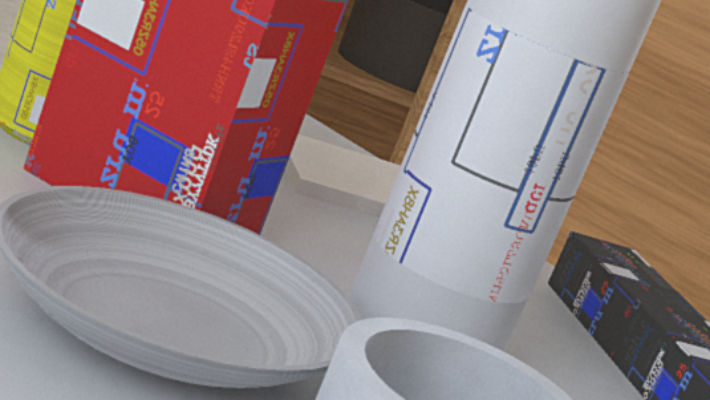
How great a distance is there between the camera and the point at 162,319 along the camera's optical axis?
0.522 m

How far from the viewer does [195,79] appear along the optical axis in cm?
58.2

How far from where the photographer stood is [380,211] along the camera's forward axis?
76.8 centimetres

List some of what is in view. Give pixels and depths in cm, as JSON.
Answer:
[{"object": "bowl", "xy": [171, 287], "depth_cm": 55.4}, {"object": "box", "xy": [652, 336], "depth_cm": 65.5}]

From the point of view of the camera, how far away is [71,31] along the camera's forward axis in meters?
0.611

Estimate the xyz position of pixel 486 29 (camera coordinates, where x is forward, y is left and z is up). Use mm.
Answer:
(549, -54, 70)

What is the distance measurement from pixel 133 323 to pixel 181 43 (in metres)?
0.136

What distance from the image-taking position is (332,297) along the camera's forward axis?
21.66 inches

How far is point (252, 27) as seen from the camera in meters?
0.566

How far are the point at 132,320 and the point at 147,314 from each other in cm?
1.2

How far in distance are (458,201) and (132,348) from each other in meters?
0.168

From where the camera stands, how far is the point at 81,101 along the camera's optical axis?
611 mm

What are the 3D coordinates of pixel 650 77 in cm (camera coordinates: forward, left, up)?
(115.4, -25.8, 10.7)

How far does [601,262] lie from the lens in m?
0.720

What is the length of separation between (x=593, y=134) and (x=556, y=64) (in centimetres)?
4.1
